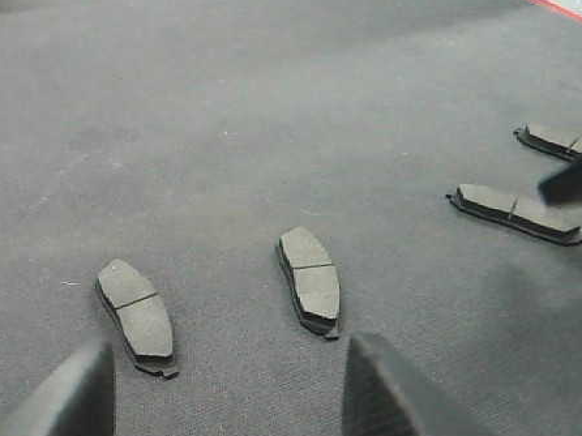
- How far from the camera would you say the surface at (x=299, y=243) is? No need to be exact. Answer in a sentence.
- Looking through the camera, the surface at (x=299, y=243) is about 0.50 m away.
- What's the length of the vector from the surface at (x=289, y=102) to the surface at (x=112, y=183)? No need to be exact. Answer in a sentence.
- The 3D distance between the surface at (x=289, y=102) and the surface at (x=112, y=183) comes to 0.24 m.
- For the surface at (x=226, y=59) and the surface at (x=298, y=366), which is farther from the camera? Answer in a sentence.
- Comparing the surface at (x=226, y=59) with the surface at (x=298, y=366), the object at greater depth is the surface at (x=226, y=59).
